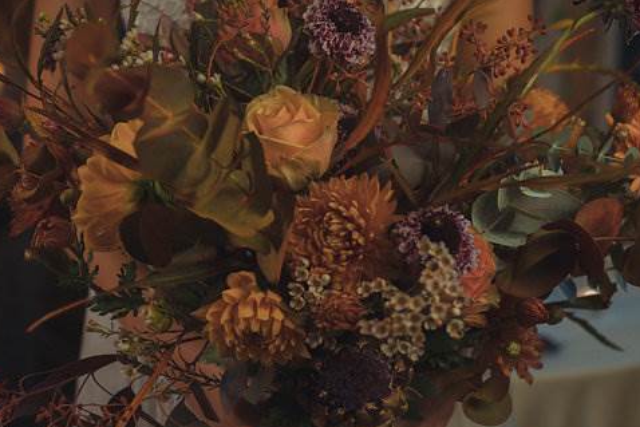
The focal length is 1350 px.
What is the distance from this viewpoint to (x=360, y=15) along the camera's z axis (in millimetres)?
980

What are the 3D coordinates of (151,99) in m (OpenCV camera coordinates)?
(-0.11, -0.07, 0.89)

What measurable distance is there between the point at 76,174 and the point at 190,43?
140 millimetres

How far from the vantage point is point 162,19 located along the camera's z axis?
1.11 metres

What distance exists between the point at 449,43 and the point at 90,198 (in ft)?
1.26

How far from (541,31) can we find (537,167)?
0.11 meters

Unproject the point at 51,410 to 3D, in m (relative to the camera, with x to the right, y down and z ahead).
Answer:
(-0.20, 0.15, 1.02)

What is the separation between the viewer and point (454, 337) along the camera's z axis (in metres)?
1.01

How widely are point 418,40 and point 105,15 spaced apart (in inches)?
22.2

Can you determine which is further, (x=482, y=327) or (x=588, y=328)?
(x=588, y=328)

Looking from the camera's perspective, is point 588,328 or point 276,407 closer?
point 276,407

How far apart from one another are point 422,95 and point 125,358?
321mm

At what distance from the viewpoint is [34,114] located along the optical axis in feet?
3.45

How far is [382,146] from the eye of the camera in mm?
994

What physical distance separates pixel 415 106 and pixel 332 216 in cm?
14

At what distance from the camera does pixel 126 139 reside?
0.94 meters

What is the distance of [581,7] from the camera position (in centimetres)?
113

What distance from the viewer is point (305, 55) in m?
1.05

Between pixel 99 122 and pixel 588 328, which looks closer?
pixel 99 122

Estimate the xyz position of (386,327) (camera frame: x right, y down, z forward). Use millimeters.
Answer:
(46, 80, 954)

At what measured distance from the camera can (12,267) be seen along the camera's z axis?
154 inches
